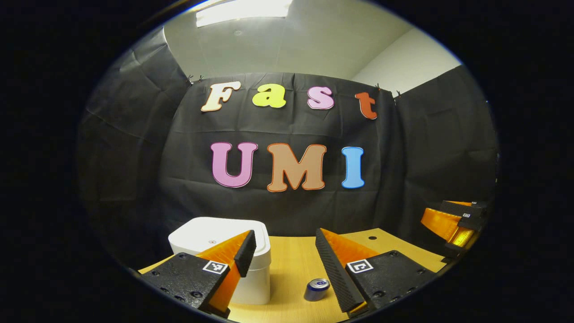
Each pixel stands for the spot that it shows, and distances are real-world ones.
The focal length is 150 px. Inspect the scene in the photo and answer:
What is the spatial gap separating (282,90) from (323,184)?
2.439 ft

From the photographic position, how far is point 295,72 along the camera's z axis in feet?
5.665

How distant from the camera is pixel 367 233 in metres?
0.696

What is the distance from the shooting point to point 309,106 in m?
0.836

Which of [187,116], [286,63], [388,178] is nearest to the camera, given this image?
[388,178]

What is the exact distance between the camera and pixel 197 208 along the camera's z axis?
0.729 metres

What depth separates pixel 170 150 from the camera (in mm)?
748

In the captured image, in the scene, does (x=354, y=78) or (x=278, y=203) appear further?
(x=354, y=78)

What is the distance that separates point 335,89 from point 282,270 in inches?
46.92

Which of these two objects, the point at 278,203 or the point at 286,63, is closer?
the point at 278,203

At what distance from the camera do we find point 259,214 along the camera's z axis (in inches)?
29.76

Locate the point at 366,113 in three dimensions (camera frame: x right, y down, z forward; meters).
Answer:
(0.536, -0.366, 0.796)

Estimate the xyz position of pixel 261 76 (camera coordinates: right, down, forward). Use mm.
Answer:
(-188, -729, 881)

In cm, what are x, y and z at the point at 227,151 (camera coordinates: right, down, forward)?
(-35.0, -6.5, 78.6)

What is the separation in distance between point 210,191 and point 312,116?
0.810m

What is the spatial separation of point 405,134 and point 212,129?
121.4 centimetres

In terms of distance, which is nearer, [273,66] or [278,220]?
[278,220]

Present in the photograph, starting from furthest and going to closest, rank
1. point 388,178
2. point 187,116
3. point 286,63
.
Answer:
1. point 286,63
2. point 187,116
3. point 388,178

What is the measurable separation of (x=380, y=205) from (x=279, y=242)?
2.046 feet

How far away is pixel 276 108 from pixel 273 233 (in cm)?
87.4

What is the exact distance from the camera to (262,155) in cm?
79.0

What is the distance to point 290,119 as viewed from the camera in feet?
2.709

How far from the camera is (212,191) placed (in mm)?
754
